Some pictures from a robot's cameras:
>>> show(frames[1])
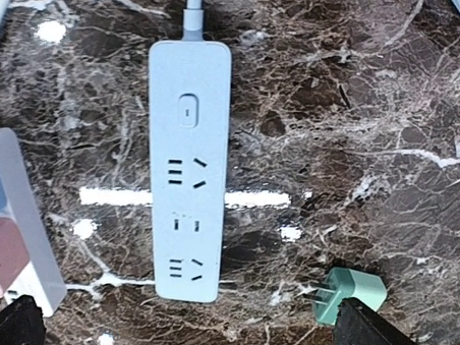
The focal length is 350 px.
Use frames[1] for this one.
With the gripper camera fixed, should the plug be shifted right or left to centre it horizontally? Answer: Left.
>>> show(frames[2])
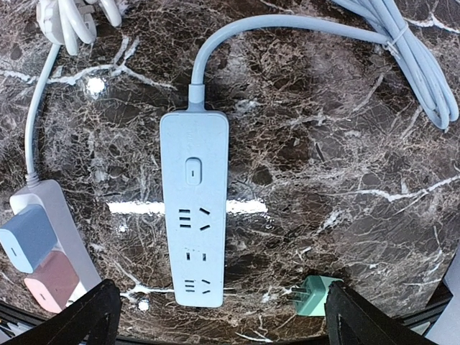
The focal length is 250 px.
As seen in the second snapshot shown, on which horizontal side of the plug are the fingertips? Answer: Left.
